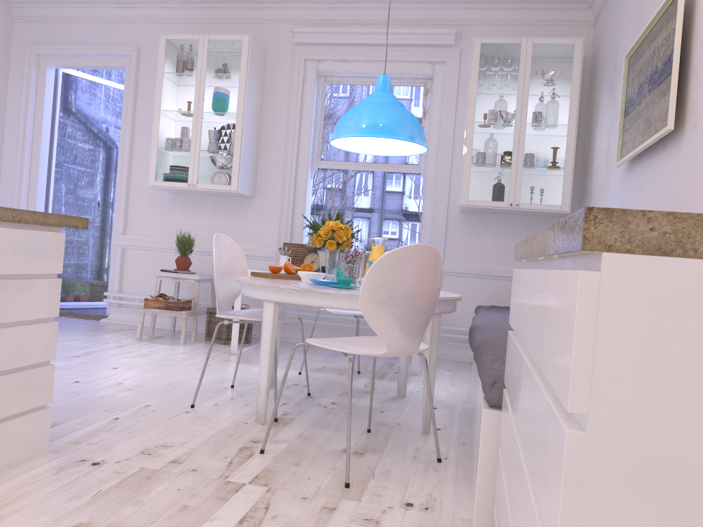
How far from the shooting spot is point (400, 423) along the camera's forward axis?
117 inches

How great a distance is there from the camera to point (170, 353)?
14.3ft

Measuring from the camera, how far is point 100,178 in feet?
21.6

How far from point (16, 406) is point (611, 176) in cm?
344

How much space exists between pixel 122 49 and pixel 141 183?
125 cm

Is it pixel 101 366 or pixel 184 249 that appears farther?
pixel 184 249

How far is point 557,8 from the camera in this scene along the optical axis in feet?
16.3

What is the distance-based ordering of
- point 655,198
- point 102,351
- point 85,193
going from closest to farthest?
point 655,198 → point 102,351 → point 85,193

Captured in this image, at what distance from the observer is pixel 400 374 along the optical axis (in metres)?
3.56

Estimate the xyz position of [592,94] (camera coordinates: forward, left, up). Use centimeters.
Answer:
(481, -187, 131)

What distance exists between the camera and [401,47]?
17.2ft

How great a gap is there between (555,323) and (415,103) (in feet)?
15.9

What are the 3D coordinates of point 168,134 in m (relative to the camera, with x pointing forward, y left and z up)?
(5.23, 1.54, 1.09)

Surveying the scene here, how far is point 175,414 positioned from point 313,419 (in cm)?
63

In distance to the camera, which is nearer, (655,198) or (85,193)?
(655,198)

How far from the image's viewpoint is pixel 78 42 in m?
5.84

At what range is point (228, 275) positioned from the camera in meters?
3.28

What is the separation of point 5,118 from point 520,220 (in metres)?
4.94

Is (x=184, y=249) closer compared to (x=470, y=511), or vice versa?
(x=470, y=511)

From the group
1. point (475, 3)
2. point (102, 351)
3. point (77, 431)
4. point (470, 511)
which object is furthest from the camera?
point (475, 3)

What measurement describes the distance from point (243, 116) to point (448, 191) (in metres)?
1.82

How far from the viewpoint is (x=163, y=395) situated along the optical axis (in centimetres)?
315

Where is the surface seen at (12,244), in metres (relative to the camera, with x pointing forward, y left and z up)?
(1.99, 1.09, 0.06)
